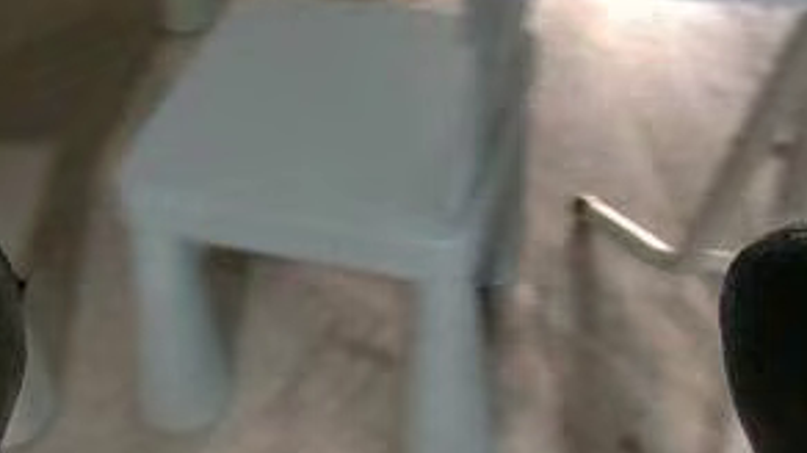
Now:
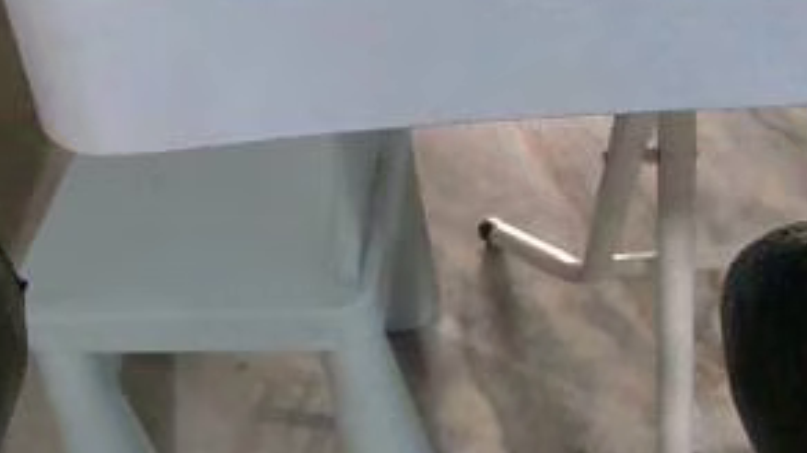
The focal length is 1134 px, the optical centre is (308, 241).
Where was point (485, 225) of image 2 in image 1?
[579, 201]
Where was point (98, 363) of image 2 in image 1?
[187, 252]
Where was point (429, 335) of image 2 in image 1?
[506, 295]
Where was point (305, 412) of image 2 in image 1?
[369, 345]
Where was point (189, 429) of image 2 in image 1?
[254, 340]
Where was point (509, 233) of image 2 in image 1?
[603, 213]
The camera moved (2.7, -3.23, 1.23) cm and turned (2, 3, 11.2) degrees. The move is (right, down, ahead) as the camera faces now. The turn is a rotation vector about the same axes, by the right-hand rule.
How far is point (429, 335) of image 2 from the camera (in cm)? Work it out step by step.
Match in image 1: (506, 295)
Lens distortion: small
With the camera's turn undone = (506, 295) rotated by (-2, -3, -11.2) degrees = (456, 300)
Shift in y = 300 - 335 = -35 px
Pixels from centre = 300 - 241 = 59 px
Depth = (focal length * move down - pixels from centre * move ahead) / shift = (1134 * (-3.23) - 59 * 1.23) / (-35) = (-3662.82 - 72.57) / (-35) = -3735.39 / (-35) = 106.7 cm
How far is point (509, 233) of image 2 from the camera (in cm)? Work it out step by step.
Match in image 1: (603, 213)
Lens distortion: small
With the camera's turn undone = (603, 213) rotated by (-2, -3, -11.2) degrees = (533, 202)
Shift in y = 202 - 233 = -31 px
Pixels from centre = 202 - 241 = -39 px
Depth = (focal length * move down - pixels from centre * move ahead) / shift = (1134 * (-3.23) - (-39) * 1.23) / (-31) = (-3662.82 - (-47.97)) / (-31) = -3614.85 / (-31) = 116.6 cm
